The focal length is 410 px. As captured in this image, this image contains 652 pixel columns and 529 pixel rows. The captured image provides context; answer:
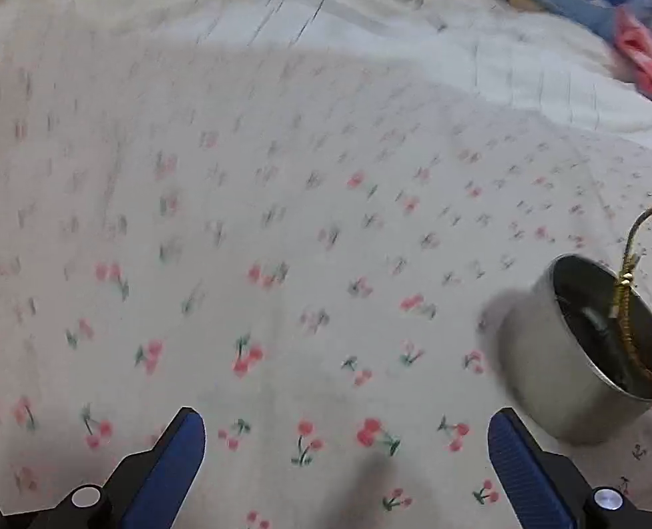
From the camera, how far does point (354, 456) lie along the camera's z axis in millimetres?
154

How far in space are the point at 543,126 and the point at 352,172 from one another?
29.4 cm

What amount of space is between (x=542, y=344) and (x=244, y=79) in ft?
1.09

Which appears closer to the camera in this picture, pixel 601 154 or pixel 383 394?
pixel 383 394

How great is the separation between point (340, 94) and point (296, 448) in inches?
12.28

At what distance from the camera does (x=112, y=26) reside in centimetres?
38.9

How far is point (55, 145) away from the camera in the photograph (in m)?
0.24

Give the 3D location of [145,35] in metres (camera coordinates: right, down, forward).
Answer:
(-0.213, -0.276, 0.400)

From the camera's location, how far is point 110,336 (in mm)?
164

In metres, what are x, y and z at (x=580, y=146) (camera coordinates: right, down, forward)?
(0.283, -0.141, 0.387)

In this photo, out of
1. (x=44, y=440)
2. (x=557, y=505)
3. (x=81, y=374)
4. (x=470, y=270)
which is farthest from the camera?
(x=470, y=270)

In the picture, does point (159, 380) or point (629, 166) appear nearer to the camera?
point (159, 380)

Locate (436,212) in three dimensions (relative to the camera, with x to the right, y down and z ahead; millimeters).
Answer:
(74, -36, 269)

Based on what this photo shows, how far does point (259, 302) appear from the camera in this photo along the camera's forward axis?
189 mm

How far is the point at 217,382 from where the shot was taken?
0.545ft

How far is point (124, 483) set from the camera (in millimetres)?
72

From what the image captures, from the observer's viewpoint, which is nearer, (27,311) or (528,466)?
(528,466)

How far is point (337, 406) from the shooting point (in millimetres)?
166

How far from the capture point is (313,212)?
0.23m

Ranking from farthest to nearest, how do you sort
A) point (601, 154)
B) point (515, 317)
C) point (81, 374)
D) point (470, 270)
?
point (601, 154) > point (470, 270) > point (515, 317) > point (81, 374)

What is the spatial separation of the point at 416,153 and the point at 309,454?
0.24 meters

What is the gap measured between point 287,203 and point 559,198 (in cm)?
25.4
